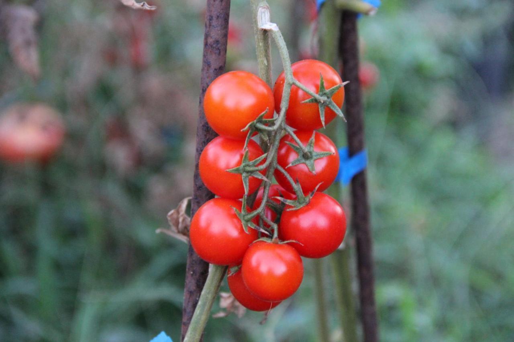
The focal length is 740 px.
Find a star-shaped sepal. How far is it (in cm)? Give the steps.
Location: (326, 100)
Endpoints: (322, 75), (324, 126)
Span in pixels = sqrt((324 - 322)**2 + (126 - 75)**2) = 51 px
Actual span ~ 2.3 cm
Distance from the camera = focal length * actual span / span in pixels = 740 * 2.3 / 51 = 33.4 cm
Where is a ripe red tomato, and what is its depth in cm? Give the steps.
Location: (237, 102)
Endpoints: (207, 121), (266, 84)
Span in pixels = sqrt((266 - 207)**2 + (121 - 84)**2) = 70 px
Actual span ~ 3.1 cm
Distance from the camera = focal length * actual span / span in pixels = 740 * 3.1 / 70 = 32.8 cm
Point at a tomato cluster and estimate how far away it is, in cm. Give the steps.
Location: (284, 199)
Endpoints: (257, 310), (282, 74)
Span in pixels = sqrt((282 - 257)**2 + (310 - 74)**2) = 237 px
Actual span ~ 10.9 cm
Distance from the camera = focal length * actual span / span in pixels = 740 * 10.9 / 237 = 34.0 cm
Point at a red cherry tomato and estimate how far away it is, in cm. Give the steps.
Location: (298, 95)
Endpoints: (296, 128), (321, 61)
Span in pixels = sqrt((321 - 296)**2 + (128 - 61)**2) = 72 px
Actual span ~ 3.3 cm
Distance from the camera = focal length * actual span / span in pixels = 740 * 3.3 / 72 = 33.9 cm
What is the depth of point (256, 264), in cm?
33.2
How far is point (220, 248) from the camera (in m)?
0.339
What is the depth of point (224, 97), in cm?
32.9
